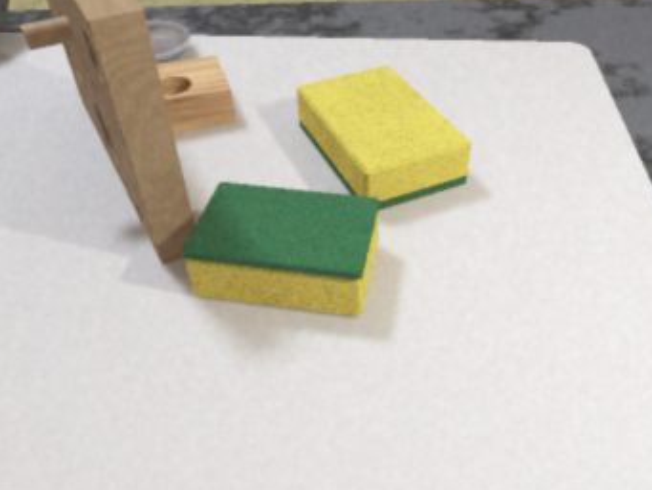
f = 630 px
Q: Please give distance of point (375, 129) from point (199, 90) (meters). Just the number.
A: 0.13
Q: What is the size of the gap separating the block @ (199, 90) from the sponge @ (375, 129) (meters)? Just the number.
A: 0.05
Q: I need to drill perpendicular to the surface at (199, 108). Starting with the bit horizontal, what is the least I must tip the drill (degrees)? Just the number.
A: 0
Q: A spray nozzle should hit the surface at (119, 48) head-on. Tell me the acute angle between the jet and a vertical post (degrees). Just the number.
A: 90
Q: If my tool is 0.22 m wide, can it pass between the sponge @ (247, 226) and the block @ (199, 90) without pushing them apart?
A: No
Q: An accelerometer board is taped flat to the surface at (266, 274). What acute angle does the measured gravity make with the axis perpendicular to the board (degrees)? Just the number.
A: 89
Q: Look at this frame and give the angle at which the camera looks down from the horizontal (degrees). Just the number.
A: 42
